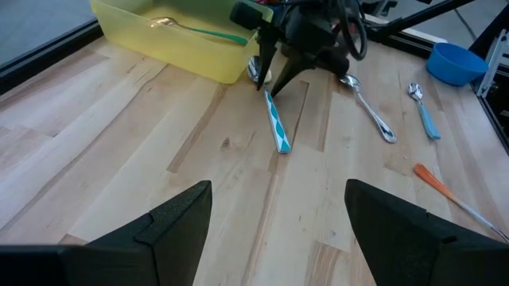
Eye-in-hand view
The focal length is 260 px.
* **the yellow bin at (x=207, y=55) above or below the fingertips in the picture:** above
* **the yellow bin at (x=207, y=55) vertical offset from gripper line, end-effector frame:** 0.051 meters up
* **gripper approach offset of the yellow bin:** 0.307 meters
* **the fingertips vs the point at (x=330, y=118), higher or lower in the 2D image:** lower
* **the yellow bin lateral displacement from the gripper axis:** 0.084 meters left
